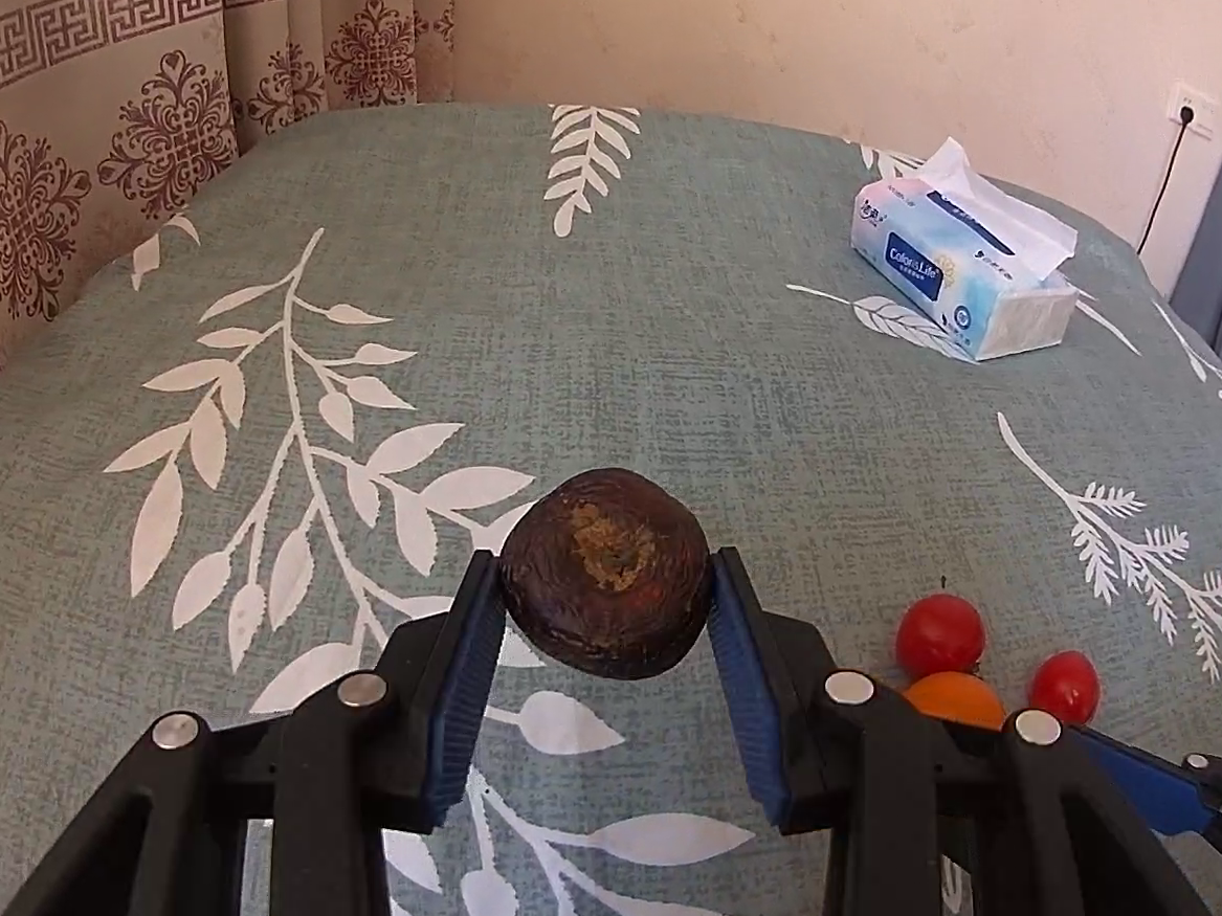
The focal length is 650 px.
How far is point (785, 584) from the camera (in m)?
0.20
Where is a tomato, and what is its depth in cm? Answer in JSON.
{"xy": [939, 634], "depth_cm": 16.3}
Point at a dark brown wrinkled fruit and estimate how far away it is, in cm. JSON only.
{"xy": [608, 559], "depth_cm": 10.9}
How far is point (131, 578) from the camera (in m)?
0.17
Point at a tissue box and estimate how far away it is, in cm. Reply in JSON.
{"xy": [946, 261], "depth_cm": 30.2}
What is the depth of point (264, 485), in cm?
20.5
